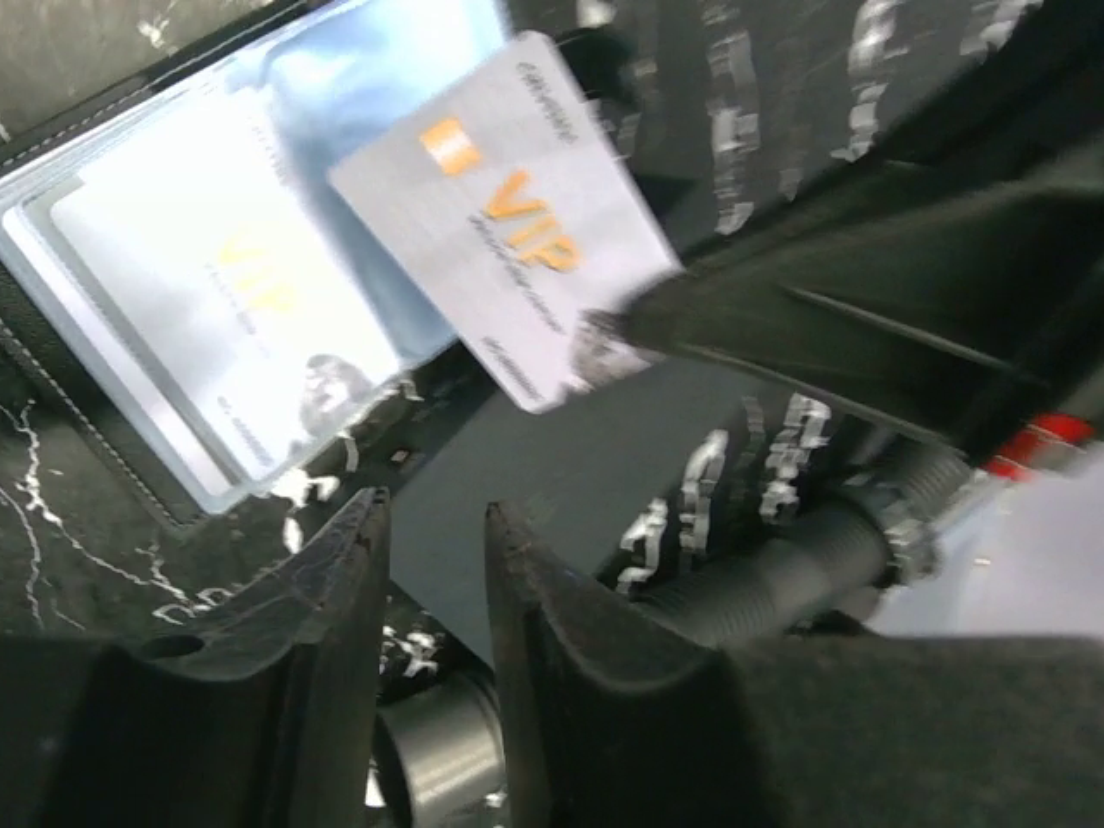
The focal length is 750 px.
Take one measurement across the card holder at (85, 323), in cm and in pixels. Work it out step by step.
Physical size: about 10.0 cm
Edges: (170, 59), (362, 414)
Size in the image = sqrt((362 - 170)^2 + (414 - 59)^2) = 404 px
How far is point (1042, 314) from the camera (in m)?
0.15
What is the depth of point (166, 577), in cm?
21.3
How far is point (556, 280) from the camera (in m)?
0.17
